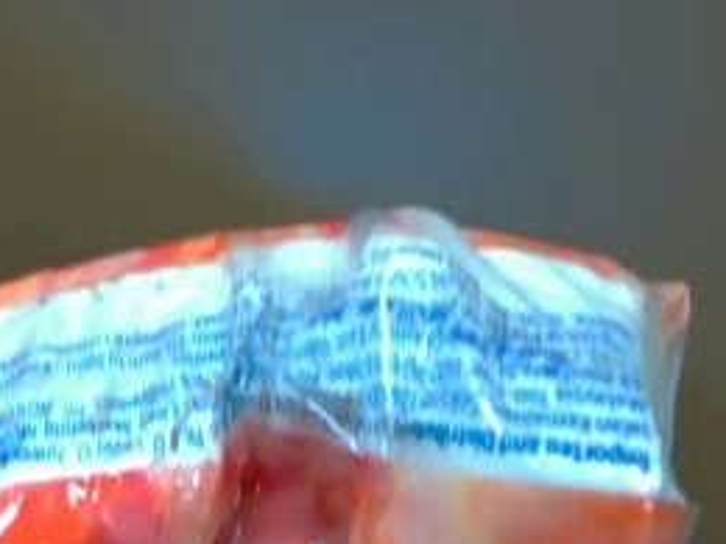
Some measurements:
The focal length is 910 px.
Prompt: camera to pixel (420, 241) distance pls
[centimeters] Tell me briefly.
Response: Around 7.1 centimetres.

Prompt: What's the camera depth reading for pixel (300, 65) in centimeters? Tell me briefly.
Response: Roughly 22.7 centimetres from the viewpoint.

Prompt: What's the camera depth reading for pixel (515, 196) in centimeters? Tell me briefly.
Response: It's roughly 23.6 centimetres from the lens.

Prompt: Is pixel (216, 140) in front of pixel (230, 417), as seen from the camera? True or false?
Response: False

Prompt: the camera and pixel (529, 383) less than 4 centimetres apart? True or false?
Response: False

